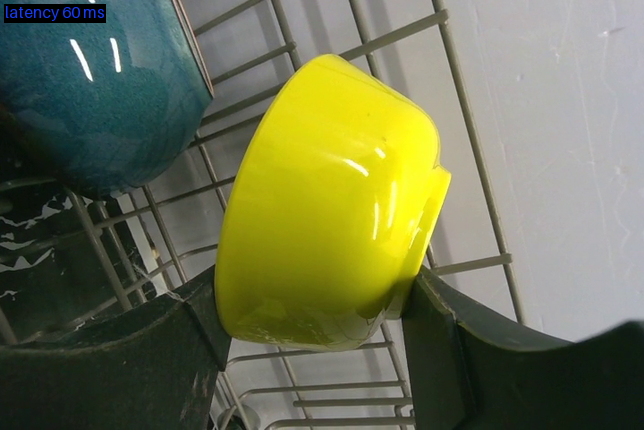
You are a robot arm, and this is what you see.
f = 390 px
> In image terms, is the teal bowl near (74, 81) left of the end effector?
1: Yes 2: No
1
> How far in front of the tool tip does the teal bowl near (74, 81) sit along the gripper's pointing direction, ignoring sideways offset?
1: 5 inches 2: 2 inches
2
